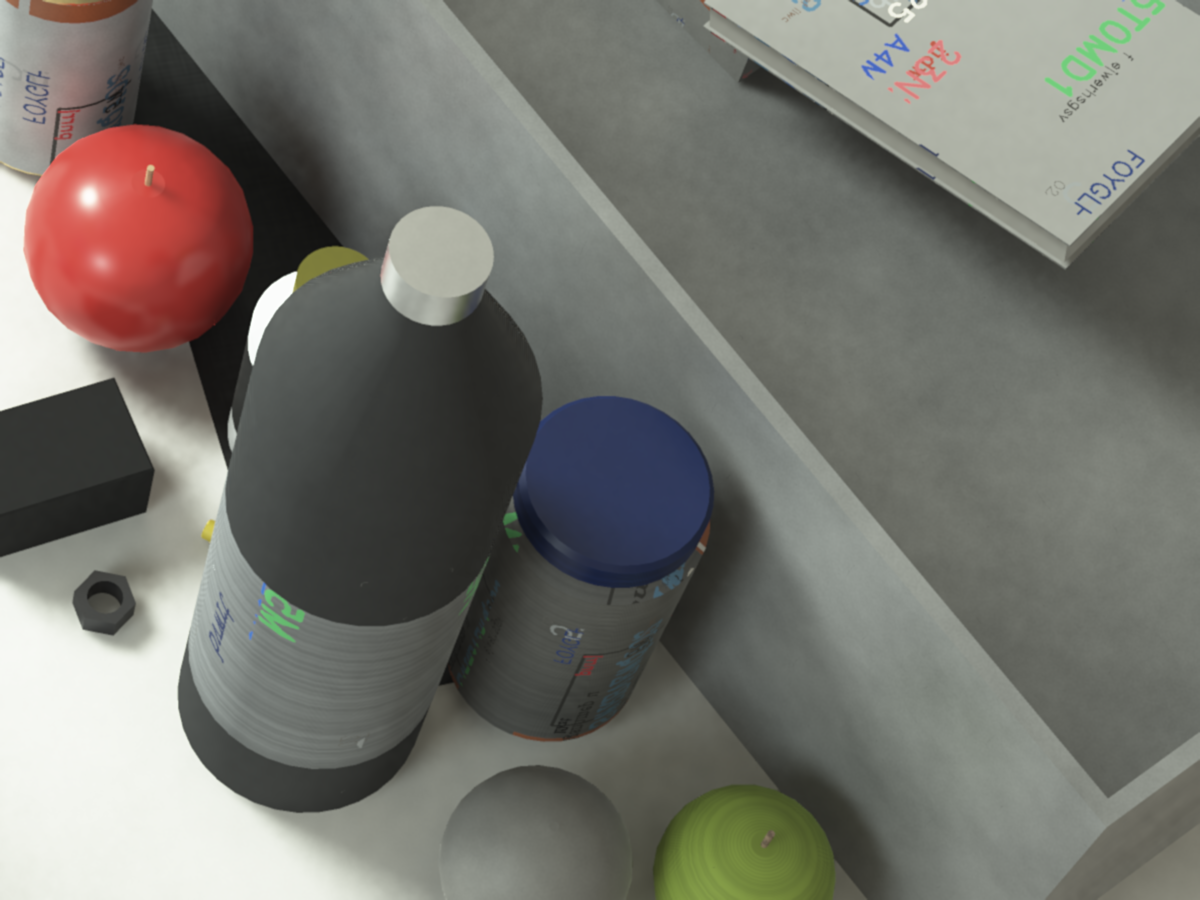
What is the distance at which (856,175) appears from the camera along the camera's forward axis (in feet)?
4.708

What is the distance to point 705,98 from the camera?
1.438m

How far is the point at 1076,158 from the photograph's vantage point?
1.350 metres

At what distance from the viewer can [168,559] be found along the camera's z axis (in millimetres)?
1298

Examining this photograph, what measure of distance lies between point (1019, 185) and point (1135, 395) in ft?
0.383

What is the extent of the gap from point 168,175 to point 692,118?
0.802 feet

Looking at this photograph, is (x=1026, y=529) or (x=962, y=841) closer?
(x=962, y=841)

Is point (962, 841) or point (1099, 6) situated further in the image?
point (1099, 6)

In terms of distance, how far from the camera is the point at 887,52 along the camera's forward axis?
137.9cm

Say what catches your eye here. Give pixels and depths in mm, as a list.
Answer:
- bottle (357, 517): 1065 mm
- nut (108, 587): 1282 mm

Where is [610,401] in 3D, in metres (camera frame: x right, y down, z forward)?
(0.004, -0.016, 1.202)

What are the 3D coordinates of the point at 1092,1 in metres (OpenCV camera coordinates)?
(0.191, -0.174, 1.392)

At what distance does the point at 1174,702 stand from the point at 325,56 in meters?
0.398

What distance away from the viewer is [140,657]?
1.278m

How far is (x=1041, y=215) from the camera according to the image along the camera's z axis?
133.6 centimetres

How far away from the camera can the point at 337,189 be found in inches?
53.29

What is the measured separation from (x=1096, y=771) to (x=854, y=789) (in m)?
0.120

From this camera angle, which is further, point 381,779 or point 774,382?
point 774,382
